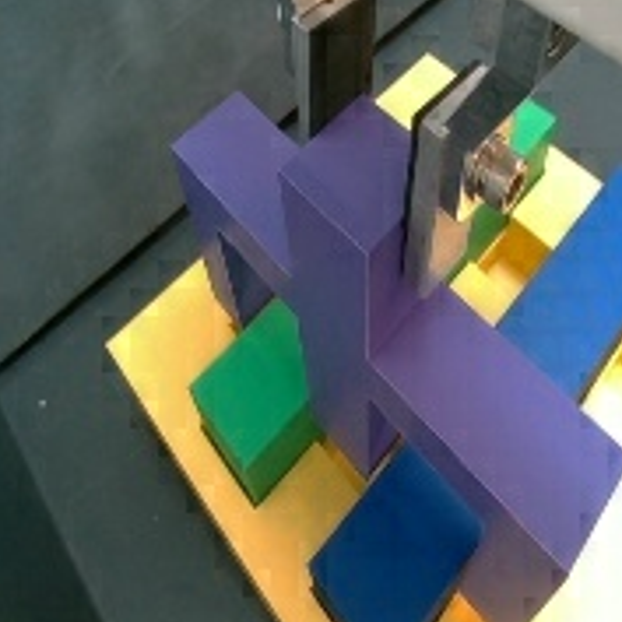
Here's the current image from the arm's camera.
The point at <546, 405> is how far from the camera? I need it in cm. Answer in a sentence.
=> The depth of the point at <546, 405> is 15 centimetres.
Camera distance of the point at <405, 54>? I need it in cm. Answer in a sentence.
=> From the lens, the point at <405, 54> is about 43 centimetres away.
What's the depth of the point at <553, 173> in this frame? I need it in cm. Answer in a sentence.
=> In camera coordinates, the point at <553, 173> has a depth of 29 centimetres.
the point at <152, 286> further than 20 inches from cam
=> No.
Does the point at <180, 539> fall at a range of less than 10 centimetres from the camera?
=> No.
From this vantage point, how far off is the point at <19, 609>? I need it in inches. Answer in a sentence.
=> Relative to the camera, the point at <19, 609> sits at a depth of 9 inches.
